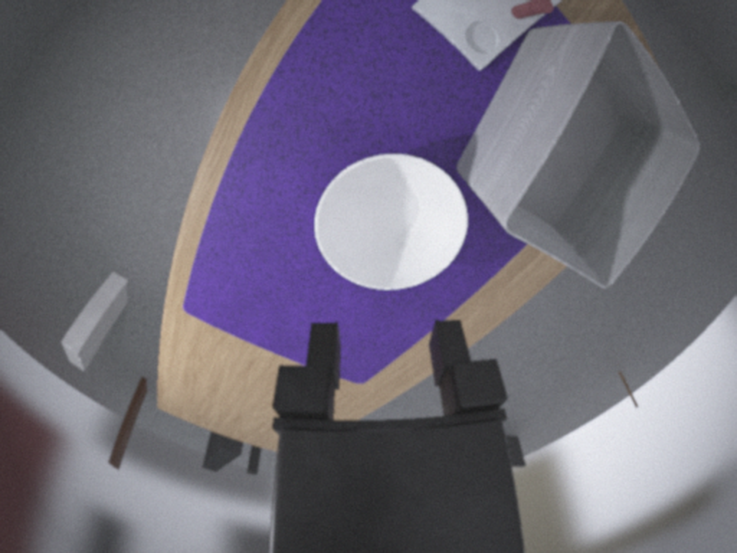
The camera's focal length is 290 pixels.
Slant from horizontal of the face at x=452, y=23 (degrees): 0 deg
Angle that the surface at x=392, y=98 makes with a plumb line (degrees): 90 deg
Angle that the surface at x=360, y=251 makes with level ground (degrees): 39 deg
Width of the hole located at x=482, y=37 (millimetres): 37 millimeters
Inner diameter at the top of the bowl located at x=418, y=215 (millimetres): 158 millimeters
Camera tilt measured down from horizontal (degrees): 51 deg
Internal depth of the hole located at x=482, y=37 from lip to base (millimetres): 4 millimeters
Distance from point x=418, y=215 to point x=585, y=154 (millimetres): 246 millimeters
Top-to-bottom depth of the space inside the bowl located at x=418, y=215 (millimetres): 48 millimeters
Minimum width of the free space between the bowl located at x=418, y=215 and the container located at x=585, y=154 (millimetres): 13 millimeters
